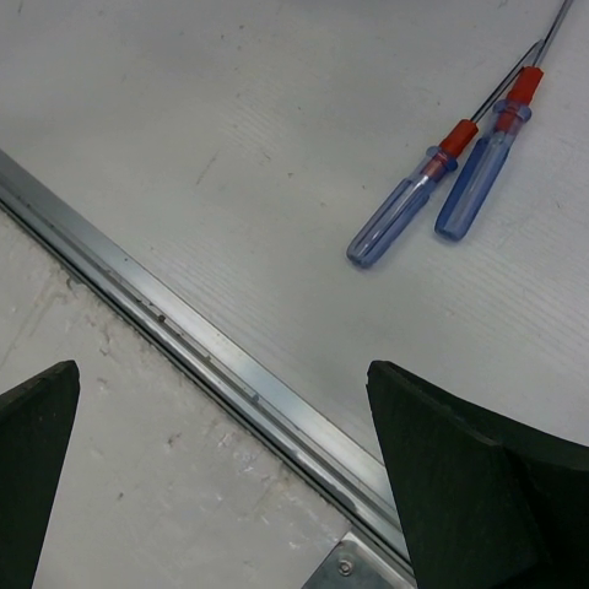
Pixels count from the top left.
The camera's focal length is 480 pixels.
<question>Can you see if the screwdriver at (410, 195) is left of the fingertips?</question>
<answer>no</answer>
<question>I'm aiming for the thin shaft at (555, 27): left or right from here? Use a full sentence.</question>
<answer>From the hand's current position, the thin shaft at (555, 27) is to the right.</answer>
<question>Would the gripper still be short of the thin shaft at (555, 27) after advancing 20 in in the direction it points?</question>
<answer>no</answer>
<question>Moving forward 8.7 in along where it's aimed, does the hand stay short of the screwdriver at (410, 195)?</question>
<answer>no</answer>
